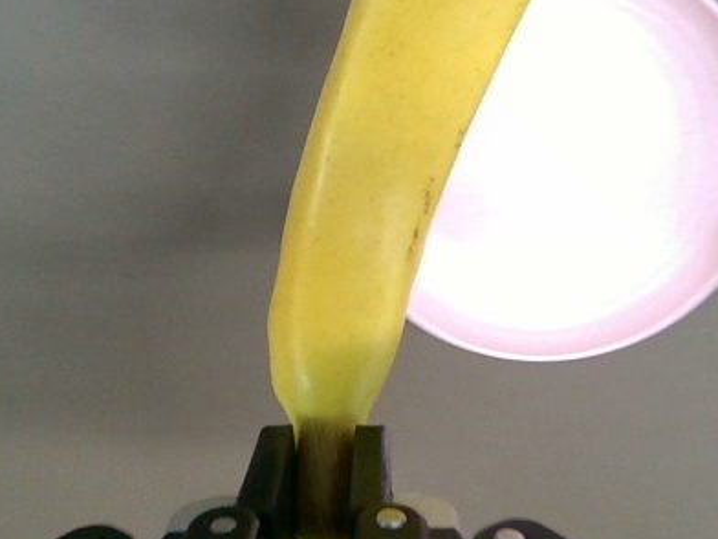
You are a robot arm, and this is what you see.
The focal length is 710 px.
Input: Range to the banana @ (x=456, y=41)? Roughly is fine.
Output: 0.13 meters
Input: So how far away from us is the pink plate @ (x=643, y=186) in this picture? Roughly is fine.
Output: 0.33 meters
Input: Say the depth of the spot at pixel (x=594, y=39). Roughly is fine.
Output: 0.31 meters
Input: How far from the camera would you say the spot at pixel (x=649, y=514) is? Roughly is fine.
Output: 0.43 meters
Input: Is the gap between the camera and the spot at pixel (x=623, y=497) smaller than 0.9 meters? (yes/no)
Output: Yes
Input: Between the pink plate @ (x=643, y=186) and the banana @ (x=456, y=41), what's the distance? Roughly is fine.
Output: 0.23 meters
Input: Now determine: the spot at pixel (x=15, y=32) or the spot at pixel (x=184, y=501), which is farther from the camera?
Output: The spot at pixel (x=184, y=501)
